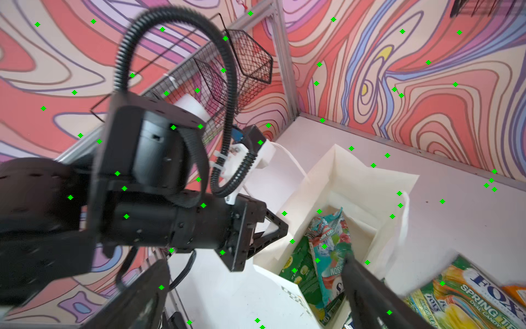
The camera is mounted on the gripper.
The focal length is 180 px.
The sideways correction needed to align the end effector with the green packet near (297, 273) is 9.3 cm to the right.
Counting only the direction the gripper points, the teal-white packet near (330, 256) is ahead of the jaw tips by 16.4 cm.
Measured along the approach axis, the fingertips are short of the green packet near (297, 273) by 17.2 cm.
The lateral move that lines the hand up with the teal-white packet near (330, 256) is 14.5 cm to the right.
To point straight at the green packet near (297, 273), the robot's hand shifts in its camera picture down.
